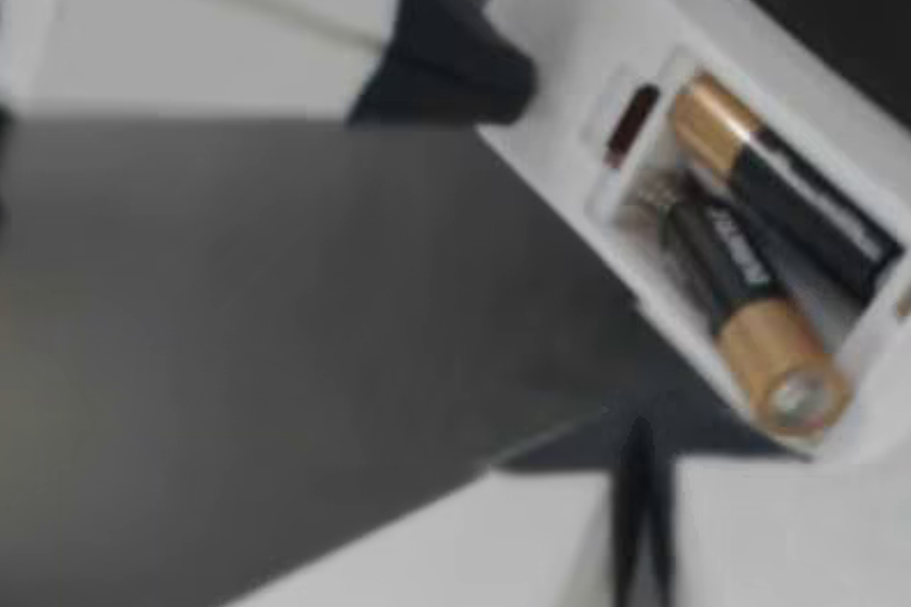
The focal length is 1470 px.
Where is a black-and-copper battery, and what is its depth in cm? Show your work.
Pixel: (718, 128)
Edges: (760, 213), (804, 162)
Apparent span = √((804 - 760)² + (213 - 162)²) = 67 px
Physical span ≈ 1.0 cm
Distance from the camera = focal length · physical span / apparent span = 1470 · 1.0 / 67 = 21.9 cm
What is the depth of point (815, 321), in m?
0.222
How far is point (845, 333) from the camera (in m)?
0.219
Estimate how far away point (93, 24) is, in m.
0.204
